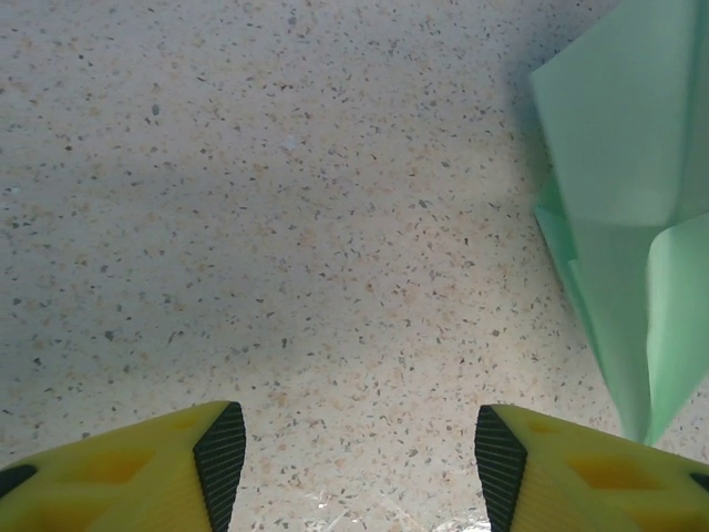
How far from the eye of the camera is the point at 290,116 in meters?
0.21

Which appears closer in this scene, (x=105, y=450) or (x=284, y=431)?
(x=105, y=450)

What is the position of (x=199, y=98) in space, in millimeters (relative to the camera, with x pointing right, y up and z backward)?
(-75, 81, -207)

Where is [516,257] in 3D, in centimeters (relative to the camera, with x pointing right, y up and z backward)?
(8.5, 0.4, -22.6)

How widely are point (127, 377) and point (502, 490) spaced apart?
157mm

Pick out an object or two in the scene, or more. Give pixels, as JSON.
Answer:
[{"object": "plane", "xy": [622, 165]}]

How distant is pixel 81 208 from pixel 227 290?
73 millimetres

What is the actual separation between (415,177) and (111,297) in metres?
0.15

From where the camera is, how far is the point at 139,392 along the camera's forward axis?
0.18m

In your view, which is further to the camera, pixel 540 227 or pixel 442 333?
pixel 540 227

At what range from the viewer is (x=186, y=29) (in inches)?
8.37

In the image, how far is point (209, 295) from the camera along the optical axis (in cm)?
19.1

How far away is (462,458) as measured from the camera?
0.657 feet

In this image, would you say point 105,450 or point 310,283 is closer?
point 105,450

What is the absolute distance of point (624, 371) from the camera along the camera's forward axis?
7.27 inches

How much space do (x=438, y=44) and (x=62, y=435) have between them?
10.29 inches

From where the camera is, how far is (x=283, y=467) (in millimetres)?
184

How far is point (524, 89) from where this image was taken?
0.809 ft
